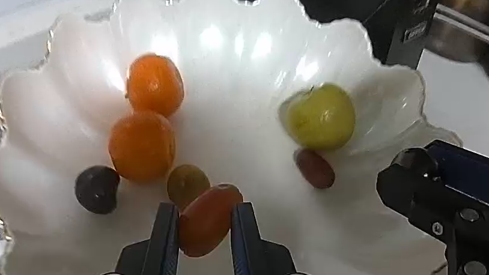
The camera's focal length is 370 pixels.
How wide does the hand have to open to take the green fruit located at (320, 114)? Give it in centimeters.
5.1 cm
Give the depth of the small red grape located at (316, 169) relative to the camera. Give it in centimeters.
23.9 cm
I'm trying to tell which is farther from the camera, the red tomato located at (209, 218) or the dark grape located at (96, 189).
the dark grape
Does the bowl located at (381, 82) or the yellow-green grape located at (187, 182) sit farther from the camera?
the bowl
